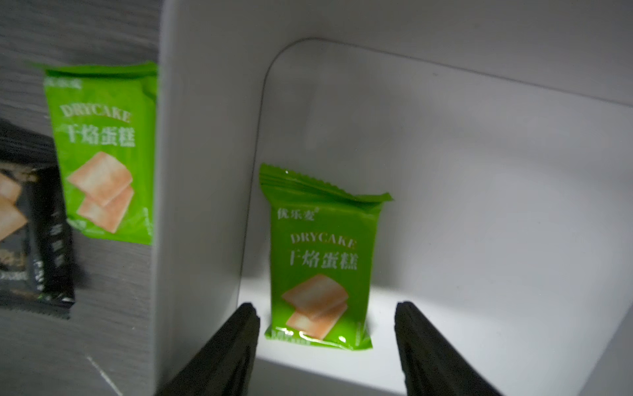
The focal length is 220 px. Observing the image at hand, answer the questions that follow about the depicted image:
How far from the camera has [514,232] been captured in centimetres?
9.8

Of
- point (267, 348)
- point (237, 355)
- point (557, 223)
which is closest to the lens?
point (237, 355)

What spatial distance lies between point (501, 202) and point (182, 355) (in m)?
0.129

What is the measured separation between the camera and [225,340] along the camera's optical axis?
0.239ft

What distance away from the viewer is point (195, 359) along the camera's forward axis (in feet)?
0.205

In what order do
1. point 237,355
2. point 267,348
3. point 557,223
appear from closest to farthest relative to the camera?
1. point 237,355
2. point 557,223
3. point 267,348

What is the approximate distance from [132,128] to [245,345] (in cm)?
9.0

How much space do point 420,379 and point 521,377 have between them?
3.95 inches

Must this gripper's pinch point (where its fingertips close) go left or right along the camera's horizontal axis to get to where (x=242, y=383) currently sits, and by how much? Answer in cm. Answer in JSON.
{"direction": "left", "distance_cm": 2.8}

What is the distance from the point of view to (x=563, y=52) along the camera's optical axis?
8.6 centimetres

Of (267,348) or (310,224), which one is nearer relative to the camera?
(310,224)

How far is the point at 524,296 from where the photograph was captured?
0.104 meters

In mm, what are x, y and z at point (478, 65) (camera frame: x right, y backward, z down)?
(63, -88, -47)

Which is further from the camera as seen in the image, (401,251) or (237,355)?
(401,251)

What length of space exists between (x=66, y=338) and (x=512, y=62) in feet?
0.866

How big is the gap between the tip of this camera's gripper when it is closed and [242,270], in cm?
4.5

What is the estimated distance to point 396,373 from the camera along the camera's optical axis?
11.7cm

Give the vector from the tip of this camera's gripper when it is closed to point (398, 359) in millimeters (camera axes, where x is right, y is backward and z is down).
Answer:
(41, -20, 31)

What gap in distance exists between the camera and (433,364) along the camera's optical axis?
0.187ft

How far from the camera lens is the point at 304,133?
0.092 metres

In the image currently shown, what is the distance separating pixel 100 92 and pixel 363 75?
0.334ft

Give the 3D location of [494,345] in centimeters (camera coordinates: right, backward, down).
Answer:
(8.8, -11.1, 7.2)

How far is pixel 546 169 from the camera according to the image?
0.091 metres

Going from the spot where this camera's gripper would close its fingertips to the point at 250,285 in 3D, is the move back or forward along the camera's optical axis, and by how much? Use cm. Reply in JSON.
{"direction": "forward", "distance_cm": 1.9}

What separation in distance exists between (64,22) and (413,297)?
191 millimetres

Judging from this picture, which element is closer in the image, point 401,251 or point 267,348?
point 401,251

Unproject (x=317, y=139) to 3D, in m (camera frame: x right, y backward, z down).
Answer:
(0.000, -0.092, -0.021)
